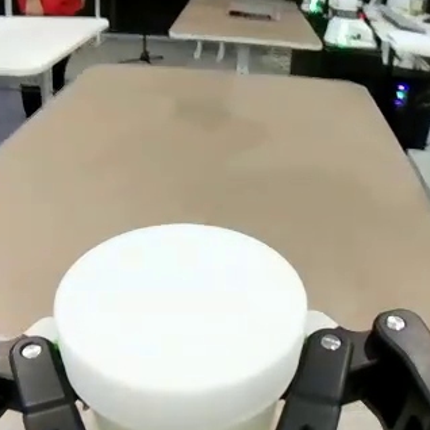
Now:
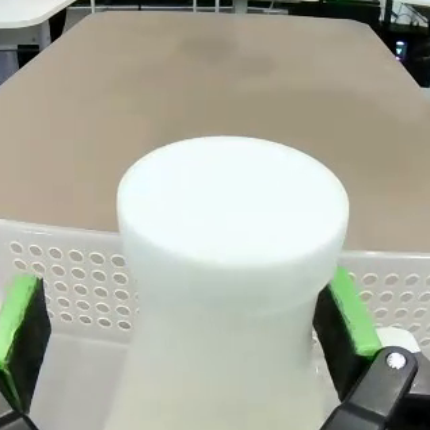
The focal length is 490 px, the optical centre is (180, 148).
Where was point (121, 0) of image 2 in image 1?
[126, 29]
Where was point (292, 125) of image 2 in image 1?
[280, 209]
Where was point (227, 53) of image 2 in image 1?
[224, 120]
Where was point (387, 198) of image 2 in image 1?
[364, 295]
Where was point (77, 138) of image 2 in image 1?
[71, 216]
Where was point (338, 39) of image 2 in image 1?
[335, 106]
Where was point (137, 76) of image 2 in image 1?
[133, 145]
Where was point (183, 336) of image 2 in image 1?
out of view
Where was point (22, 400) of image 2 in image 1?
on the gripper
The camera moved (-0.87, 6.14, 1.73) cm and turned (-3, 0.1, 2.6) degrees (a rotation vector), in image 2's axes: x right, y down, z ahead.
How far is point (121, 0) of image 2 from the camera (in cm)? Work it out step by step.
In image 1: (126, 29)
Lens distortion: too large to triangulate
Depth by eye ≈ 449.1 cm
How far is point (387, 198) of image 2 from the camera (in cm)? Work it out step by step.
In image 1: (364, 295)
Lens distortion: too large to triangulate
Depth by eye ≈ 40.4 cm
